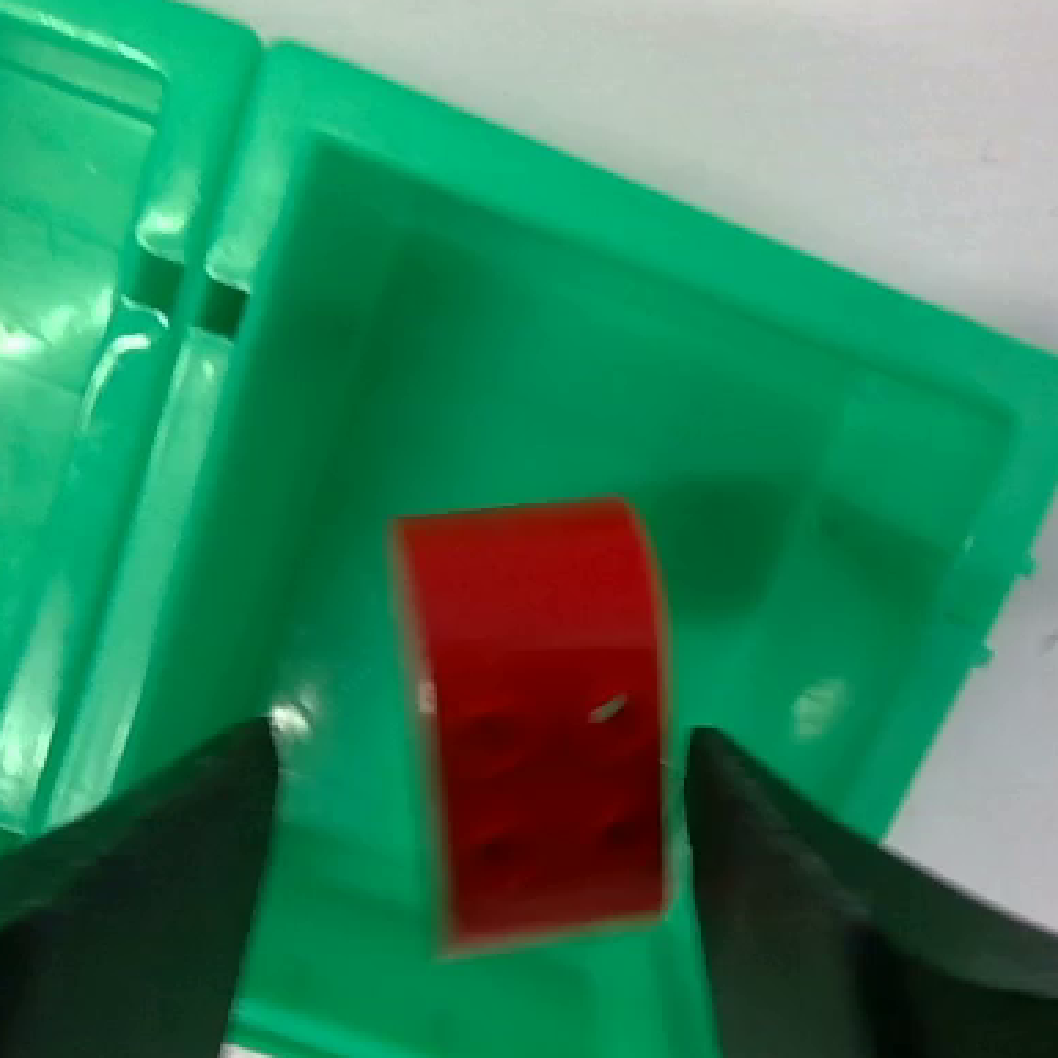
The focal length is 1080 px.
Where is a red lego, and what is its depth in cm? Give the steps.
Pixel: (531, 721)
Endpoints: (522, 507), (565, 936)
Span in the image = √((565 - 522)² + (936 - 507)²) = 431 px
True span ≈ 6.0 cm
Depth = focal length · true span / span in the image = 1080 · 6.0 / 431 = 15.0 cm
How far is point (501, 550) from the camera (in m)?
0.146
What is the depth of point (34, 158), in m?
0.210
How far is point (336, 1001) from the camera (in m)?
0.213
